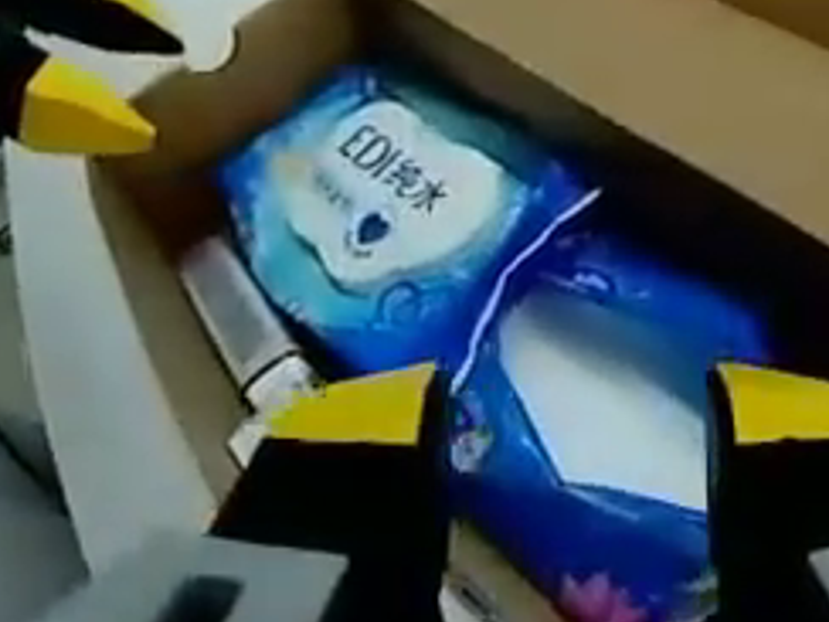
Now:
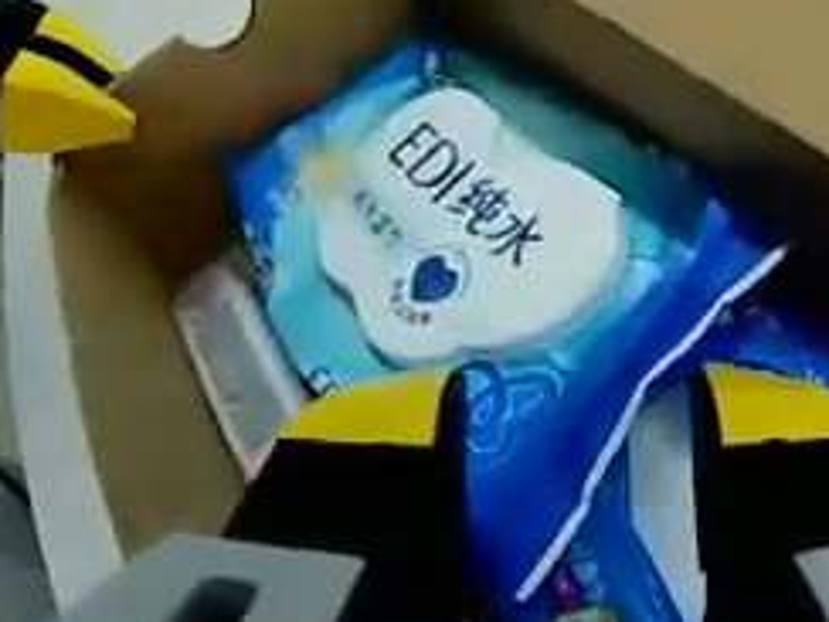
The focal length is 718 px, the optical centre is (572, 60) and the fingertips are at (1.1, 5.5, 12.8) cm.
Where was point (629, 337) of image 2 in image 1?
[501, 252]
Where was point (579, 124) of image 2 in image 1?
[474, 120]
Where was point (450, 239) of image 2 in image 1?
[384, 201]
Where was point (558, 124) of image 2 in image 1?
[460, 121]
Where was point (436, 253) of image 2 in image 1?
[375, 211]
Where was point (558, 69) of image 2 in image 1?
[461, 85]
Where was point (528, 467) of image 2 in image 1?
[436, 340]
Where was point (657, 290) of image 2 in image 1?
[518, 221]
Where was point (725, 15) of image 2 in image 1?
[574, 42]
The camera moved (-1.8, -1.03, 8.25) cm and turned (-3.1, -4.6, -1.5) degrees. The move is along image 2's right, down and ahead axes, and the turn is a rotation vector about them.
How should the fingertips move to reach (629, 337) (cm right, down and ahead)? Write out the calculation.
In image 1: (501, 252)
Lens distortion: small
Corrected for the turn = (501, 252) rotated by (3.1, 4.6, 1.5) degrees = (555, 209)
Parallax in y = 209 − 337 = -128 px
Pixels from centre = 209 − 60 = 149 px
Depth = (focal length × move down − pixels from centre × move ahead) ÷ parallax = (718 × (-1.03) − 149 × 8.25) ÷ (-128) = (-739.54 − 1229.25) ÷ (-128) = -1968.79 ÷ (-128) = 15.4 cm
Right of the camera ≈ 1.3 cm
Down from the camera ≈ 6.3 cm
Offset = (right, down, depth) − fingertips = (1.3, 6.3, 15.4) − (1.1, 5.5, 12.8) = (0.2, 0.8, 2.6) cm
Would closing now pinch that exact spot? no
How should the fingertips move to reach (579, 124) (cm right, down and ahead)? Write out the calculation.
In image 1: (474, 120)
Lens distortion: small
Corrected for the turn = (474, 120) rotated by (3.1, 4.6, 1.5) degrees = (531, 79)
Parallax in x = 531 − 579 = -48 px
Pixels from centre = 531 − 572 = -41 px
Depth = (focal length × move right − pixels from centre × move ahead) ÷ parallax = (718 × (-1.8) − (-41) × 8.25) ÷ (-48) = (-1292.4 − (-338.25)) ÷ (-48) = -954.15 ÷ (-48) = 19.9 cm
Right of the camera = (x − centre x) × depth ÷ focal length = (579 − 572) × 19.9 ÷ 718 = 0.2 cm
Down from the camera = (y − centre y) × depth ÷ focal length = (124 − 60) × 19.9 ÷ 718 = 1.8 cm
Offset = (right, down, depth) − fingertips = (0.2, 1.8, 19.9) − (1.1, 5.5, 12.8) = (-0.9, -3.7, 7.1) cm
Would closing now pinch that exact spot? no
